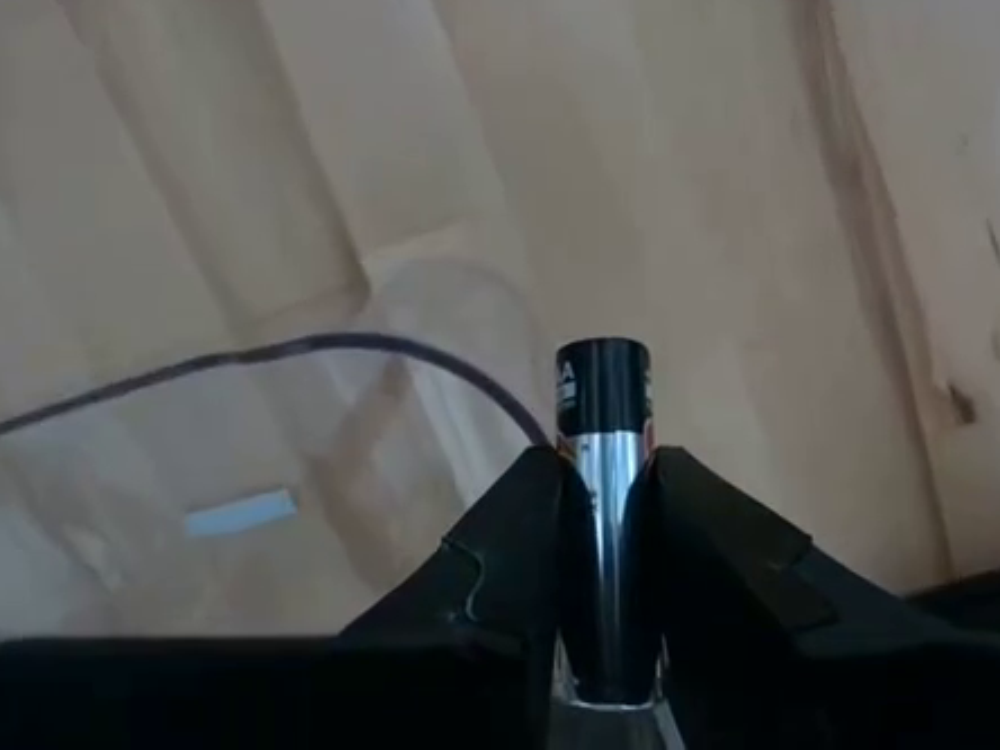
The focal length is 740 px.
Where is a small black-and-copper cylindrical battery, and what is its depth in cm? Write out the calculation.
Location: (604, 368)
Endpoints: (602, 338), (613, 705)
Apparent size = √((613 − 602)² + (705 − 338)²) = 367 px
Actual size ≈ 4.3 cm
Depth = focal length × actual size / apparent size = 740 × 4.3 / 367 = 8.7 cm
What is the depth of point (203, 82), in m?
0.19
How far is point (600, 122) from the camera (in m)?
0.19
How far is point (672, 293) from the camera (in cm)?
20.4
